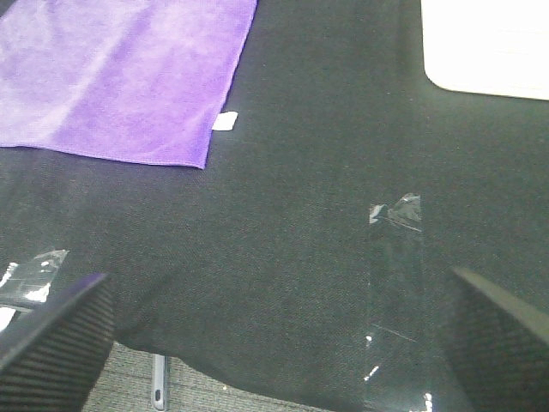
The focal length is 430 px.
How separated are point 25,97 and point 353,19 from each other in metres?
0.39

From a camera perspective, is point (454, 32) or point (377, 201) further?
point (454, 32)

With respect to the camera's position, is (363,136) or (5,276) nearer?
(5,276)

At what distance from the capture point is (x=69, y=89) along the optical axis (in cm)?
47.2

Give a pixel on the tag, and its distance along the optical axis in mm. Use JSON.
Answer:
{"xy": [225, 120], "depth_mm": 445}

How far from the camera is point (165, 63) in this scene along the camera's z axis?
49.4cm

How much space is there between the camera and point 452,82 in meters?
0.47

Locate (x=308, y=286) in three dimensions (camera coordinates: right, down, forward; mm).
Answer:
(27, 77, 347)

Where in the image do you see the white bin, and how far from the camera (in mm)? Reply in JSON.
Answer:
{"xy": [485, 44], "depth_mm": 507}

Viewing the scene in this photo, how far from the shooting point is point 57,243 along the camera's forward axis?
0.37m

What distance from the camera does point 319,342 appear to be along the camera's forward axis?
325 millimetres

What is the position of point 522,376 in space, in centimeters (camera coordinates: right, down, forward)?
(4.9, 3.7, 8.6)

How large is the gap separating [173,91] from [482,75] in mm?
340

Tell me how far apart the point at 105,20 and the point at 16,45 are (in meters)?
0.11

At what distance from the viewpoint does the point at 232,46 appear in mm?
510

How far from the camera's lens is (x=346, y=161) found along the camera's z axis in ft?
1.36

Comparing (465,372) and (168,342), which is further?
(168,342)

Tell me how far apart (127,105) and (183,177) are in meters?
0.12

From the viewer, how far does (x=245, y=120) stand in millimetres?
445
